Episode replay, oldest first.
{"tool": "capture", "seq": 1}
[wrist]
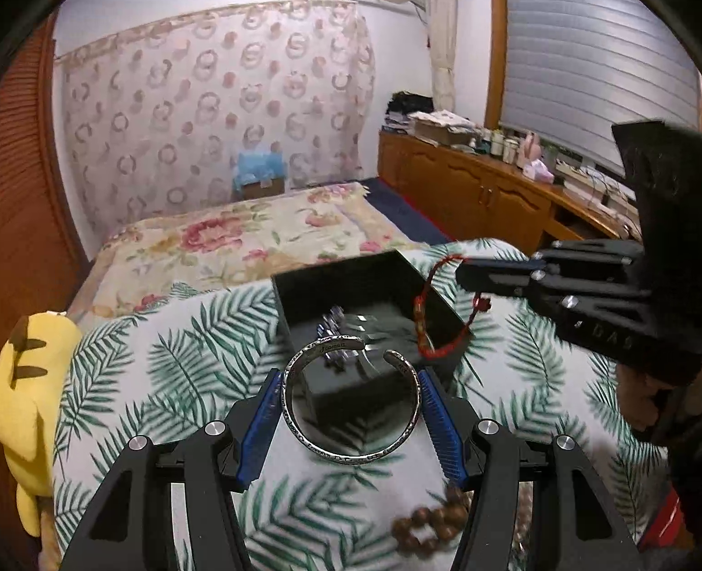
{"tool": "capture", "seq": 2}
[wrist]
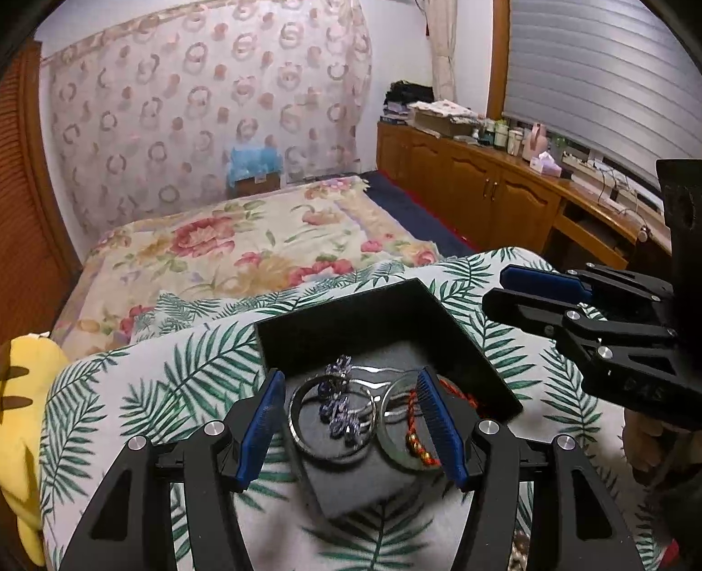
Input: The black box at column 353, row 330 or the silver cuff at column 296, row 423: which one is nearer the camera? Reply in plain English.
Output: The silver cuff is closer.
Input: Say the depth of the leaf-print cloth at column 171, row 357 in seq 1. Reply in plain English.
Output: I'd estimate 22.8 centimeters.
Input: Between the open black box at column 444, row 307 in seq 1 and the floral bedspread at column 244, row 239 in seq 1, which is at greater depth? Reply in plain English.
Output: It would be the floral bedspread.
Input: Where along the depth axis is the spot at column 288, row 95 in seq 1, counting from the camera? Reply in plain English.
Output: Roughly 160.2 centimeters from the viewpoint.
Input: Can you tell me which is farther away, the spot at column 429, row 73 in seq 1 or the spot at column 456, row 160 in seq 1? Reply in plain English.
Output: the spot at column 429, row 73 in seq 1
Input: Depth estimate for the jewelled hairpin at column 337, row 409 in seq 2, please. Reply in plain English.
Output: The depth is 17.4 centimeters.
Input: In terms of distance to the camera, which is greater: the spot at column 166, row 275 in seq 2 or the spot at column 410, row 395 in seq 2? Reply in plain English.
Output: the spot at column 166, row 275 in seq 2
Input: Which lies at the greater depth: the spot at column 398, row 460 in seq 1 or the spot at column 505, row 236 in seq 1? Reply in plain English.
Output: Looks like the spot at column 505, row 236 in seq 1.
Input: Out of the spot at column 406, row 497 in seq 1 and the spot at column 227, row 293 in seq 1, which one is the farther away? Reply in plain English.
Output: The spot at column 227, row 293 in seq 1 is further away.
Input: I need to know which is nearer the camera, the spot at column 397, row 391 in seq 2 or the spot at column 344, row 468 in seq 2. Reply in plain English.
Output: Should be the spot at column 344, row 468 in seq 2.
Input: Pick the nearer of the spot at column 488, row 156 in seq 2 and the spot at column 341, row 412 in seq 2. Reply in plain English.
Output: The spot at column 341, row 412 in seq 2 is closer to the camera.
